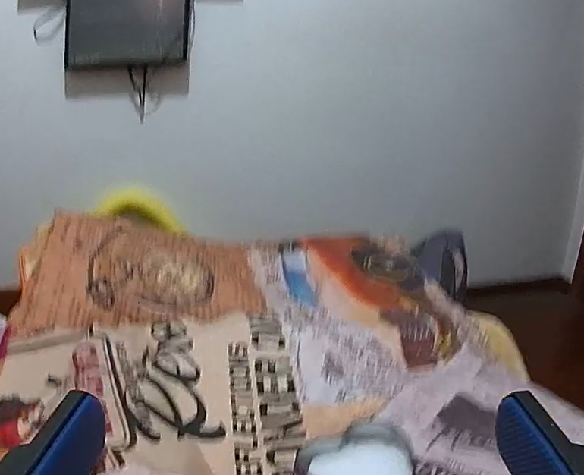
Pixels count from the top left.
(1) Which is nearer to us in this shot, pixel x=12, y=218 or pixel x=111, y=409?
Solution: pixel x=111, y=409
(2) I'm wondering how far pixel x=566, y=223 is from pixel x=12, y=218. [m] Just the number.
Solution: 2.46
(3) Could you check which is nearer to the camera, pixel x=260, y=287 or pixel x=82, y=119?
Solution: pixel x=260, y=287
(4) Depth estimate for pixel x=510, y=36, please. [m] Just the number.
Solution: 1.68
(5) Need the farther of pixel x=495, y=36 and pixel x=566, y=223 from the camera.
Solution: pixel x=566, y=223
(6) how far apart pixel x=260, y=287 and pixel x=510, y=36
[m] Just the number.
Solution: 1.60
